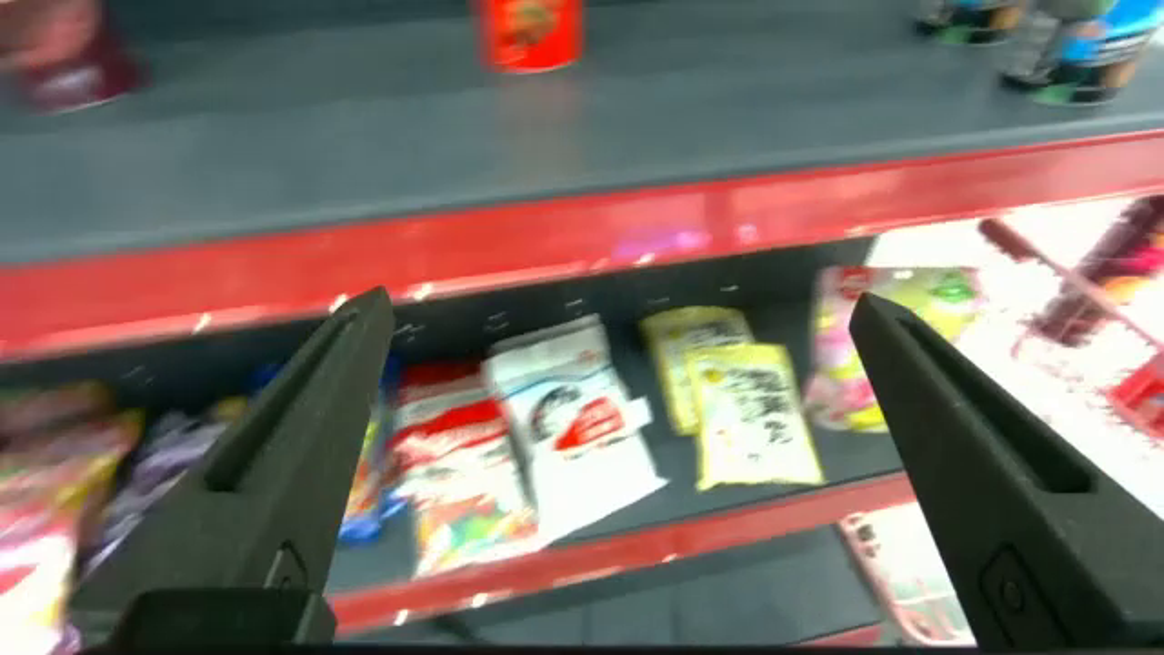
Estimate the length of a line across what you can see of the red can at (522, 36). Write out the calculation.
True size ~ 7.1 cm
Edges: (482, 36), (582, 36)
Size in the image = 582 - 482 = 100 px
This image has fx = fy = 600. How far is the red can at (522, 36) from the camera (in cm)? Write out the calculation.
Distance = focal length * true size / size in the image = 600 * 7.1 / 100 = 42.6 cm
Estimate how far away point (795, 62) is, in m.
0.418
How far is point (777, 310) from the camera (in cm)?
82.9
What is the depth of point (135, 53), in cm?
45.9
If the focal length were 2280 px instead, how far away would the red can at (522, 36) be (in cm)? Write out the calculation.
Distance = focal length * true size / size in the image = 2280 * 7.1 / 100 = 161.9 cm
